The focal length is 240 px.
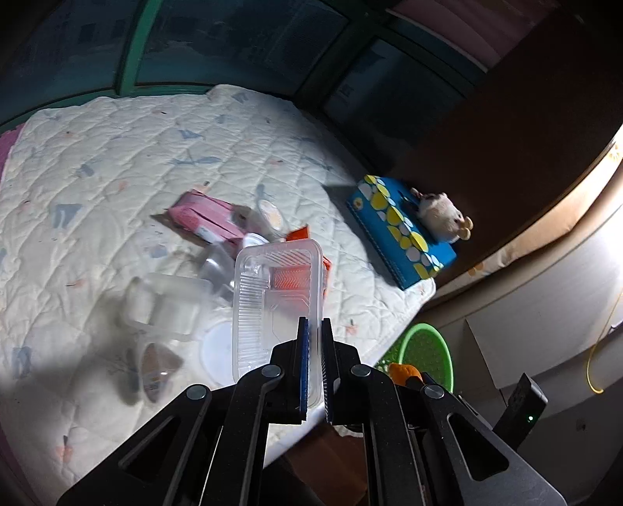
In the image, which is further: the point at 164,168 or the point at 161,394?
the point at 164,168

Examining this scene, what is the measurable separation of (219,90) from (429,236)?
0.629 metres

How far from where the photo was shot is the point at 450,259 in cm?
43.8

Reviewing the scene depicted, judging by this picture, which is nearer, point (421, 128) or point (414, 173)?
point (414, 173)

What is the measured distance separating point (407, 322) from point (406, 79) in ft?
2.370

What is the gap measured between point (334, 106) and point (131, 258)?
33.45 inches

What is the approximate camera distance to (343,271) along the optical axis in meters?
0.385

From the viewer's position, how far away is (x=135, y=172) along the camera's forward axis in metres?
0.271

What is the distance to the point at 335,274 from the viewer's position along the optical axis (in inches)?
14.71

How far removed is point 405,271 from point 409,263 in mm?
20

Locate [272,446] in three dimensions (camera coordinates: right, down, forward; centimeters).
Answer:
(-4.1, 19.3, 19.8)

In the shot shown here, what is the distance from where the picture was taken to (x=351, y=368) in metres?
0.080

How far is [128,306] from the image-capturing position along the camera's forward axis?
0.195m

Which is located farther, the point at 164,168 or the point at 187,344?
the point at 164,168

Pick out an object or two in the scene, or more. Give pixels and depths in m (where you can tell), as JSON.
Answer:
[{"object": "clear plastic tray", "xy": [277, 296]}, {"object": "peel", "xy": [405, 374]}, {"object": "pink pack", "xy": [206, 218], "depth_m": 0.273}, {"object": "basket", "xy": [426, 352], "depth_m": 0.578}]

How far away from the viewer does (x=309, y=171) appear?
49.5 centimetres

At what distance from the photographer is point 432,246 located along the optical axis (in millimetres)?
412

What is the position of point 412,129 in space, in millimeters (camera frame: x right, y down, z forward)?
(313, -419, 607)
